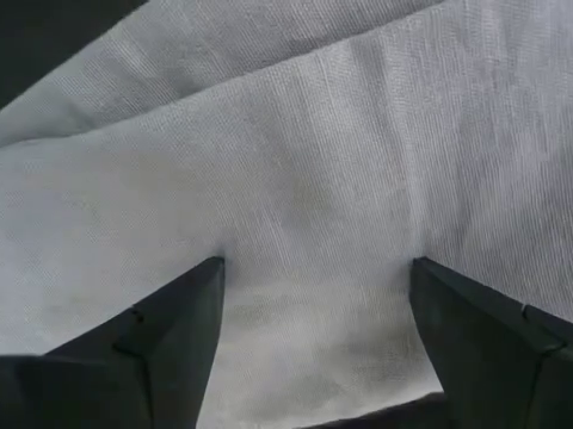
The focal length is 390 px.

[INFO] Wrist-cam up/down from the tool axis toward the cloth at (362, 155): up
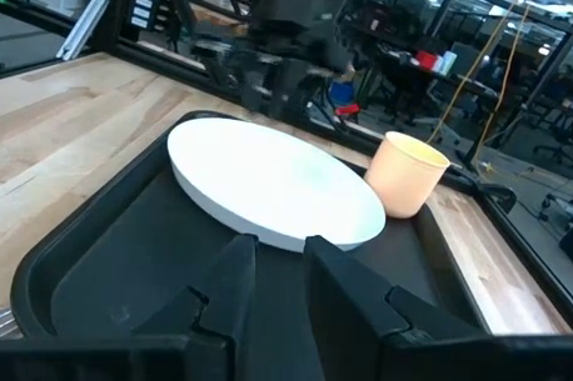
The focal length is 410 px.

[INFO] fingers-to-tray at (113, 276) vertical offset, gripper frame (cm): down 10.2
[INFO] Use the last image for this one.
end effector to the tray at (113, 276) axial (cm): 15.1
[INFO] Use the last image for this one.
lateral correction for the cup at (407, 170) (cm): right 18.0
